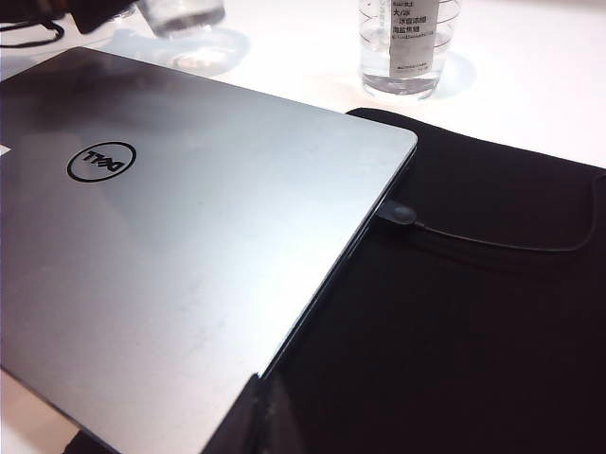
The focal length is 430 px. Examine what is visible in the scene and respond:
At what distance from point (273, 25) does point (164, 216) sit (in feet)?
1.069

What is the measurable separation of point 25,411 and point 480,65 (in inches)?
16.19

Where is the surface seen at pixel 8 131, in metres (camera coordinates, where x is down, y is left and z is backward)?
(-0.064, 0.204, -0.294)

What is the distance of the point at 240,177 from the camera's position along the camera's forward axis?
250 mm

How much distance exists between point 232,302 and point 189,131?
0.142m

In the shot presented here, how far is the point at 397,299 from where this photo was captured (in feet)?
0.680

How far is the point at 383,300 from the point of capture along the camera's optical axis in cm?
20.7

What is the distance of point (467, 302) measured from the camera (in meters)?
0.205

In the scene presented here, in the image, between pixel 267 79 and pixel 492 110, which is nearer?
pixel 492 110

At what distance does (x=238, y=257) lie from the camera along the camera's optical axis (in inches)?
8.14

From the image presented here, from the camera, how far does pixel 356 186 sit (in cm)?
24.0

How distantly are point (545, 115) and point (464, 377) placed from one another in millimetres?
240

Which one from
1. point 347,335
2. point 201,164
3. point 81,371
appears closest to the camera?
point 81,371

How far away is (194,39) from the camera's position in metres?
0.451

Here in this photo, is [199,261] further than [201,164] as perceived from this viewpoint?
No

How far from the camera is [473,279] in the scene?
0.215 m

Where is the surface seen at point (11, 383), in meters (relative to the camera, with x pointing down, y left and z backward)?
(0.068, 0.128, -0.186)

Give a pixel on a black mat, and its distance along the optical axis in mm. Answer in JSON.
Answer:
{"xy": [473, 304], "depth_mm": 205}
